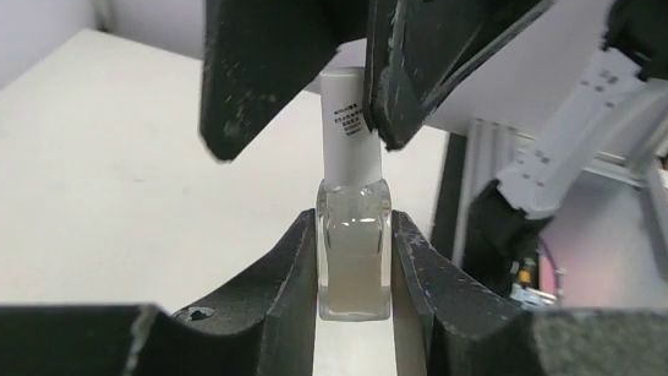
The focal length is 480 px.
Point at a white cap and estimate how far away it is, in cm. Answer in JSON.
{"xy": [351, 147], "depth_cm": 13.0}
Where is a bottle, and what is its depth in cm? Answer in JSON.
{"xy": [354, 196], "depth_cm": 13.0}
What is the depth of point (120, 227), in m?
0.613
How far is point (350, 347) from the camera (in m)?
0.557
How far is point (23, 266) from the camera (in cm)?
55.6
